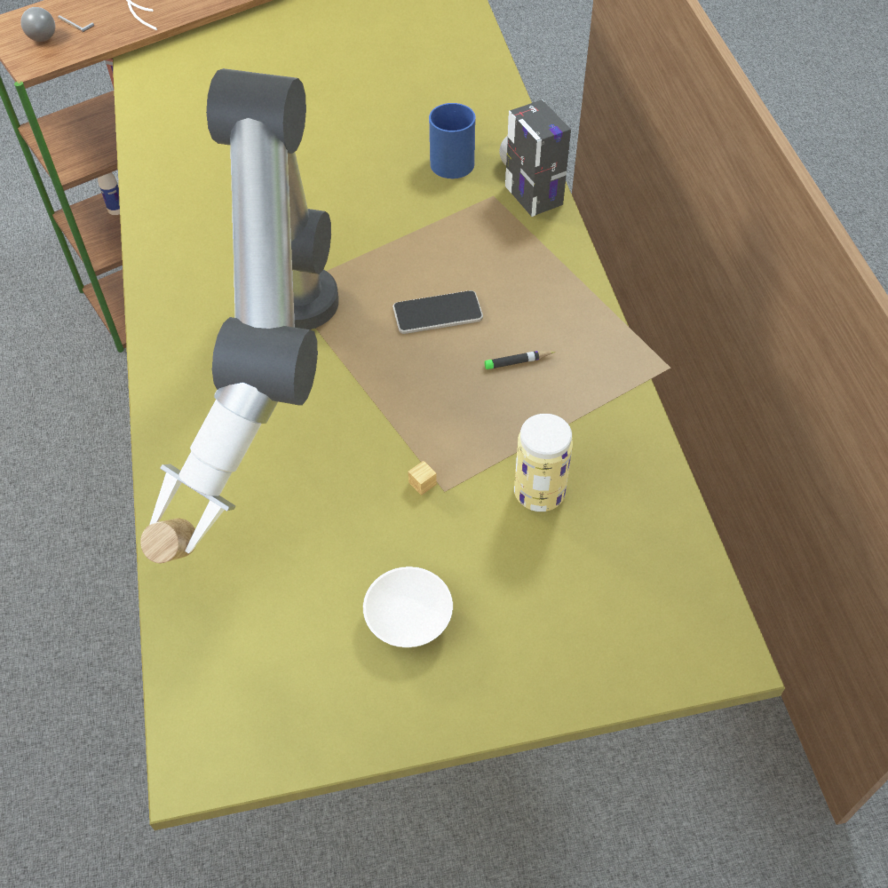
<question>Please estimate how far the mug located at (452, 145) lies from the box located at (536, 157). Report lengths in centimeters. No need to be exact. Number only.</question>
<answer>19</answer>
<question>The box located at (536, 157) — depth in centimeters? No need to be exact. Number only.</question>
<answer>180</answer>
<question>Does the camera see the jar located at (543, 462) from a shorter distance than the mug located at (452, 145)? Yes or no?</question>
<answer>Yes</answer>
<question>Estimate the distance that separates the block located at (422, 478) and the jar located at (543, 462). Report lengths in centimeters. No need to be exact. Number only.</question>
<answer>20</answer>
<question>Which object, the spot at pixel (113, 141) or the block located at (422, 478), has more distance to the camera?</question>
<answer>spot at pixel (113, 141)</answer>
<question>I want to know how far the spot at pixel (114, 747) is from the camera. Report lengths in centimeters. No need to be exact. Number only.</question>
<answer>212</answer>
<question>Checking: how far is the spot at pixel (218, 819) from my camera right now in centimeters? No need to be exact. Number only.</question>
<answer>204</answer>
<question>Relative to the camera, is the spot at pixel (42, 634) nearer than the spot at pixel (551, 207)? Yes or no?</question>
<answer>No</answer>
